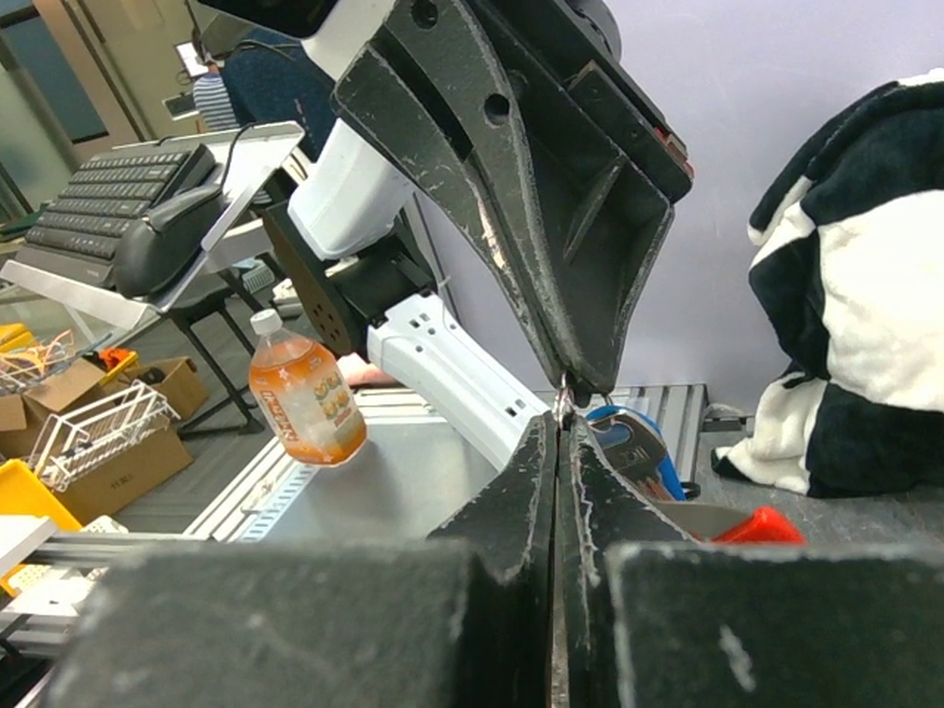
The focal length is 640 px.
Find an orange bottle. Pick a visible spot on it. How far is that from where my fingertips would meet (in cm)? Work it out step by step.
Where the fingertips would meet: at (559, 428), depth ~ 15.0 cm
Orange bottle: at (297, 384), depth ~ 72.4 cm
Forward = object depth - fingertip depth = 72.4 - 15.0 = 57.4 cm
Right of the fingertips ~ -30.5 cm
Down from the fingertips ~ 1.5 cm
Straight-line distance = sqrt(forward**2 + right**2 + down**2) = sqrt(57.4**2 + (-30.5)**2 + 1.5**2) = 65.0 cm
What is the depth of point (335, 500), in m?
0.733
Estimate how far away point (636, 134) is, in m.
0.196
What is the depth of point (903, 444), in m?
0.491
